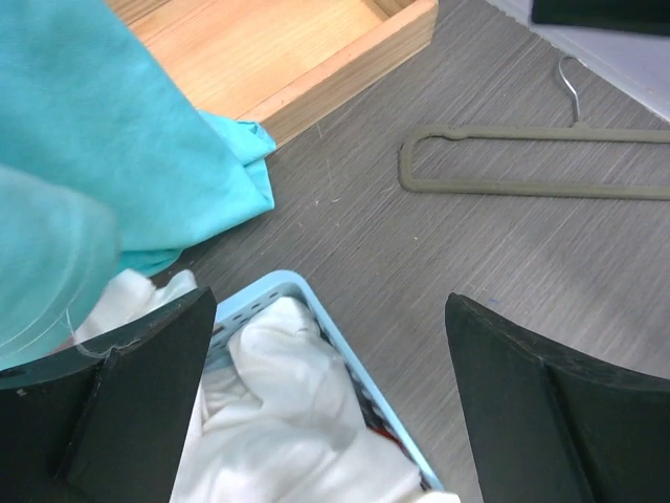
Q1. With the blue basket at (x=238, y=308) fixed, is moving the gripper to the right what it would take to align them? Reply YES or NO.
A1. NO.

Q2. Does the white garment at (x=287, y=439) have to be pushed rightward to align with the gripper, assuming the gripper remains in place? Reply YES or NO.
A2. YES.

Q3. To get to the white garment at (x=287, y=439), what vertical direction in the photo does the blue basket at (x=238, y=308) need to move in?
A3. down

